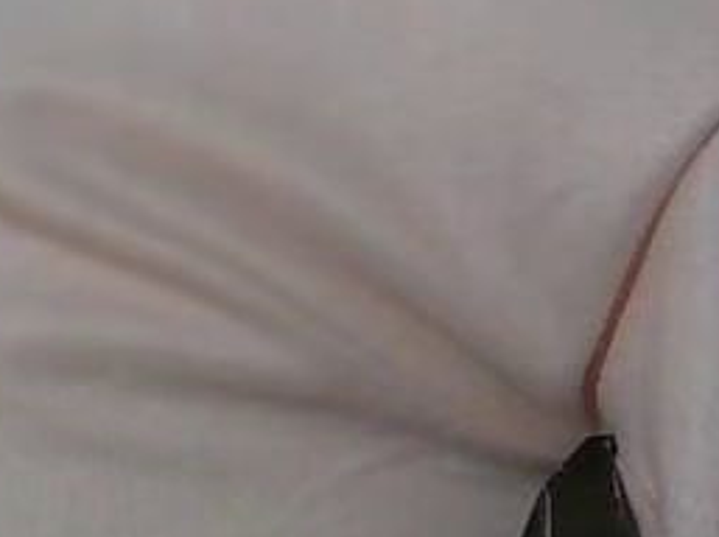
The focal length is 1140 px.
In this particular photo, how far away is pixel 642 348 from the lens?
3.38 inches

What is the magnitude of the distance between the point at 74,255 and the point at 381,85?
3.8 cm

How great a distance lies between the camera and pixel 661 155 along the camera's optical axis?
88mm

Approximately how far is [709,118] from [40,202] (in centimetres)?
6.9

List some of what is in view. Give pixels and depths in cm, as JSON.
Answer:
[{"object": "pillow", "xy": [695, 398], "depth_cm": 8.1}]

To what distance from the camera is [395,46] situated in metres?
0.105

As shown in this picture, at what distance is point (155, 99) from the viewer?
0.114 m

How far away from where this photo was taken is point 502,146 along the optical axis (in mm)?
97

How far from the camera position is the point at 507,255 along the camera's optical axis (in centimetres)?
9.7

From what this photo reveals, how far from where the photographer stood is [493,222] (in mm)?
97

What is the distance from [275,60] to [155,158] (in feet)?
0.050

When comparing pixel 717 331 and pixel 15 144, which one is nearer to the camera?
pixel 717 331

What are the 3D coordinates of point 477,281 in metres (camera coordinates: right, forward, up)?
(0.010, 0.099, -0.001)

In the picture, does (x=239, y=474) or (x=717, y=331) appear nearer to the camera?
(x=717, y=331)

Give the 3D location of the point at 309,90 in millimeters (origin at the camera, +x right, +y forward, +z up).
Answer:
(-4, 108, 16)

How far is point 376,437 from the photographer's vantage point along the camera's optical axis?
10.9 centimetres

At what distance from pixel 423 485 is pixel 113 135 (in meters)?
0.046
